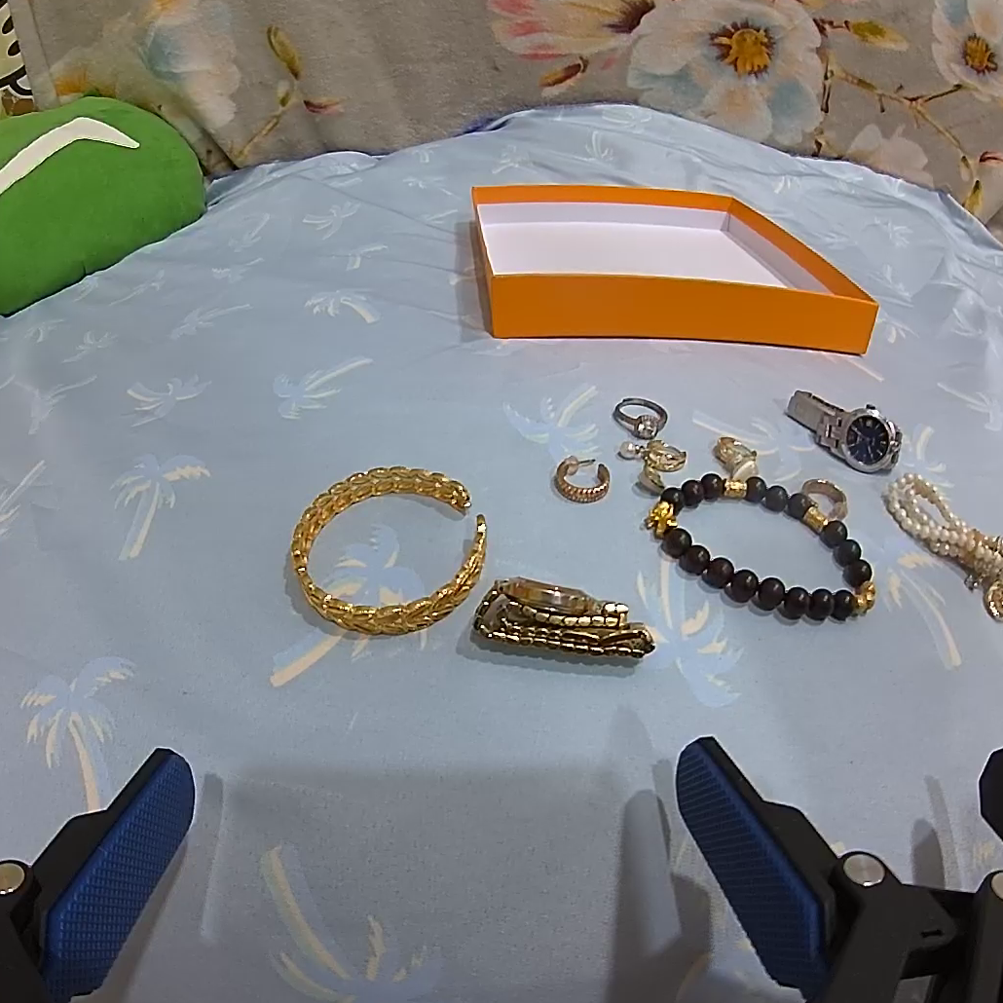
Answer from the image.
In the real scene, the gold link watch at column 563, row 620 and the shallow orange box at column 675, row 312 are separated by 0.182 m, point to point.
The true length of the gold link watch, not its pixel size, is 0.043 m.
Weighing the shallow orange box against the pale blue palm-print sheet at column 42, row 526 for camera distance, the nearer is the pale blue palm-print sheet.
